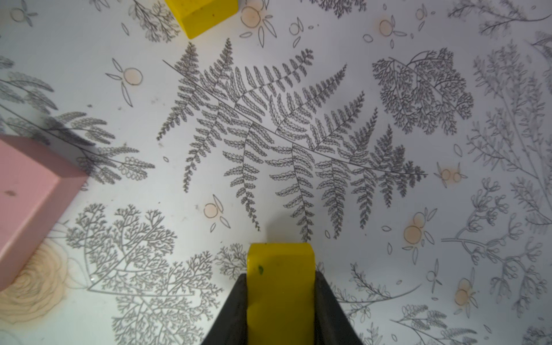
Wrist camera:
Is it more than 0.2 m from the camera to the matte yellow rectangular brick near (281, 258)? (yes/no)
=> No
